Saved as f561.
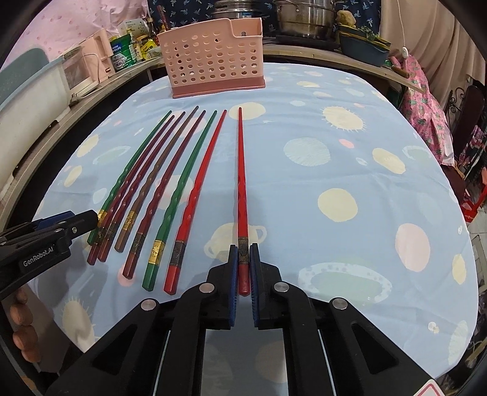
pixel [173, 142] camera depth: 21 centimetres
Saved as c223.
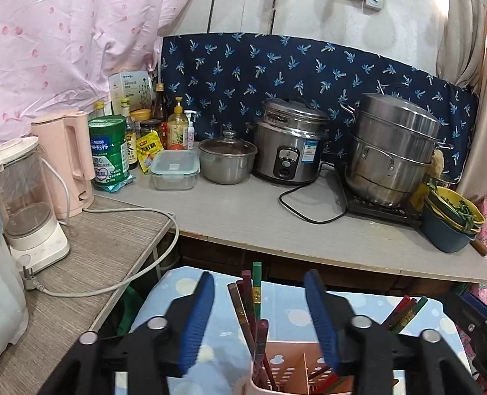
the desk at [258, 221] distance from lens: 61 centimetres
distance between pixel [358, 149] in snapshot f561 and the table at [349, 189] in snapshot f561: 7 centimetres
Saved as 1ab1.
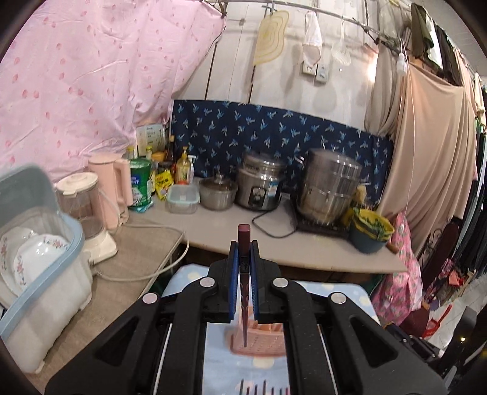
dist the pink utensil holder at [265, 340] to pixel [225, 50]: 142 centimetres
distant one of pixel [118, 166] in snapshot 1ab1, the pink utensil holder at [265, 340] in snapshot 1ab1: pixel [118, 166] in snapshot 1ab1
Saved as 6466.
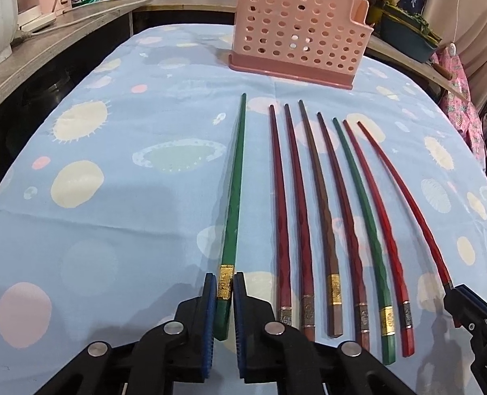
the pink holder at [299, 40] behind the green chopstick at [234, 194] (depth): 9 centimetres
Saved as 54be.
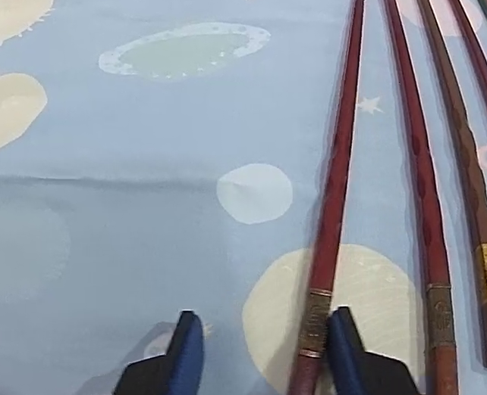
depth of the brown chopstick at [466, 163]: 15 centimetres
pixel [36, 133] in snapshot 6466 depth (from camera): 19 centimetres
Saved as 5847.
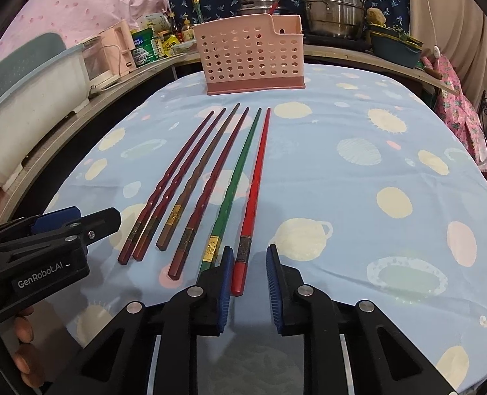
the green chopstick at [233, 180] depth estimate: 18 centimetres
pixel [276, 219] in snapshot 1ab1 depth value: 90 centimetres
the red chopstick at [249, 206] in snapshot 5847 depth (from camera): 15 centimetres
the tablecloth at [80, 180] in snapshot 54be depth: 16 centimetres
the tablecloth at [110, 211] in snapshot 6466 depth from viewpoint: 15 centimetres
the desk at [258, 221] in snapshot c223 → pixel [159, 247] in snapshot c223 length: 26 centimetres
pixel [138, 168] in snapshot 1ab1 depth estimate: 64 centimetres
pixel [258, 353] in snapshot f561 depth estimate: 9 centimetres
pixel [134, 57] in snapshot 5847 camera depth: 66 centimetres
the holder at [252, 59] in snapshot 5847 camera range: 28 centimetres
